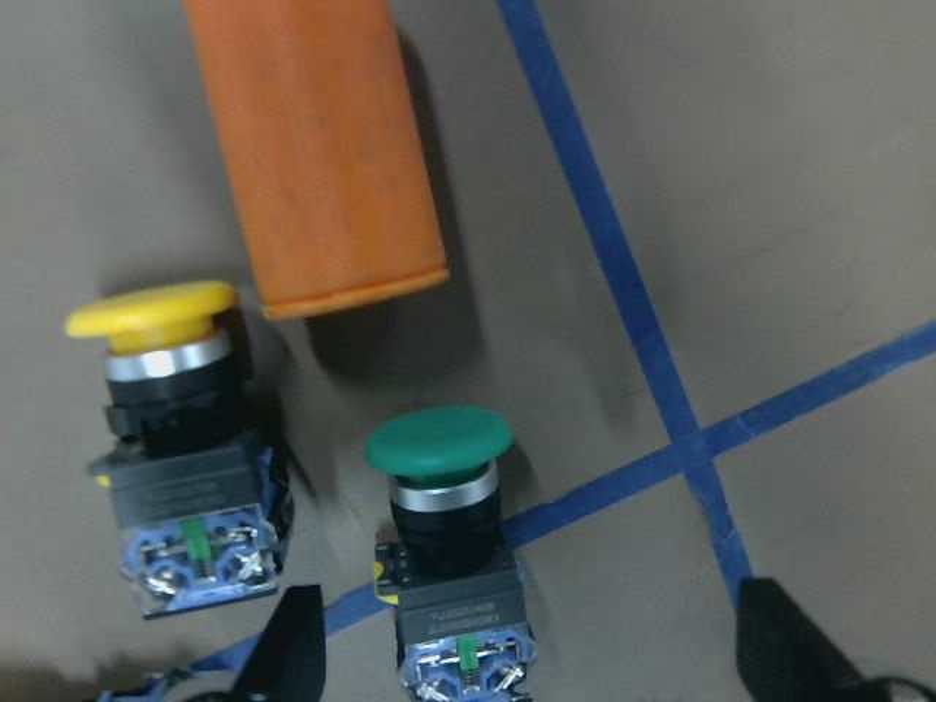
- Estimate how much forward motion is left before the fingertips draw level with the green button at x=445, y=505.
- Looks like 1.3 cm.
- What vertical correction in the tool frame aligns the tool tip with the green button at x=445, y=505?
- Looks like 1.8 cm up.
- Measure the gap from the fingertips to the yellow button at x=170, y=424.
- The gap is 9.3 cm.
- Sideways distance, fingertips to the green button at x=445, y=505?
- For the green button at x=445, y=505: 1.9 cm to the left.
